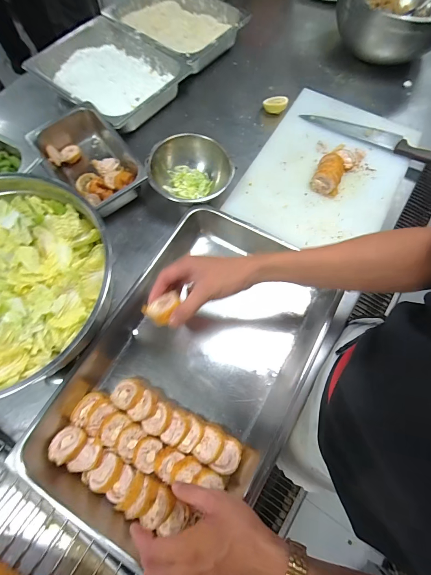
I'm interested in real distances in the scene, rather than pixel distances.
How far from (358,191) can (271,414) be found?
0.505 meters

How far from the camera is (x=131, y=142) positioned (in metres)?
0.713

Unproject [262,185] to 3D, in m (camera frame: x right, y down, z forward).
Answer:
(0.103, -0.223, 0.631)

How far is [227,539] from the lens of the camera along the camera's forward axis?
0.307 metres

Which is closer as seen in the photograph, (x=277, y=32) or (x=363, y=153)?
(x=363, y=153)

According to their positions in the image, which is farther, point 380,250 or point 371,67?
point 371,67

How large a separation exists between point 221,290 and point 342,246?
171mm

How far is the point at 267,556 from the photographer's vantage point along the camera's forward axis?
29.6cm

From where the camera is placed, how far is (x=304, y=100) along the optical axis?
2.400 feet

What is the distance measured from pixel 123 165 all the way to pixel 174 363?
46.1 cm

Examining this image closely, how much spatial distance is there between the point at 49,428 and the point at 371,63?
115.6 centimetres

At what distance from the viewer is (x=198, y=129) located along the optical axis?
0.699 meters

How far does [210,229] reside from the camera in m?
0.577

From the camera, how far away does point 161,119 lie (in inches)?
27.76

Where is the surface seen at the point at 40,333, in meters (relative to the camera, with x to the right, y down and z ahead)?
(-0.263, 0.069, 0.428)

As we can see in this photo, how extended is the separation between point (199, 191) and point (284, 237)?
0.692ft

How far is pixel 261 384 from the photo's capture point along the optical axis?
0.490 m

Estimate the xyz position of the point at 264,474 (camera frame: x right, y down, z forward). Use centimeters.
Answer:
(7.7, 29.5, 44.6)

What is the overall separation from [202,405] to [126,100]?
2.540ft

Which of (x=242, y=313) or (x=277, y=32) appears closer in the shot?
(x=242, y=313)

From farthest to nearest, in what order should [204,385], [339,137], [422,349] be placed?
[339,137] > [204,385] > [422,349]

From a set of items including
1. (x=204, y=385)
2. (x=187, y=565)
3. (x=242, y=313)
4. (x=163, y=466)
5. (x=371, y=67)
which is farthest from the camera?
(x=371, y=67)

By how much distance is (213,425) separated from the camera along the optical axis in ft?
1.526
